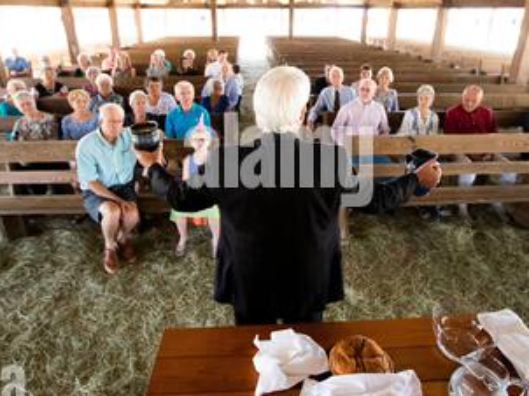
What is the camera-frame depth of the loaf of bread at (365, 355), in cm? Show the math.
Edges: (328, 362), (392, 360)
Physical size parallel to the image plane ≈ 22.1 cm
Size in pixels = √((392 - 328)² + (362 - 360)²) = 64 px
Focal length ≈ 410 px
Depth = focal length · physical size / size in pixels = 410 · 22.1 / 64 = 141.6 cm
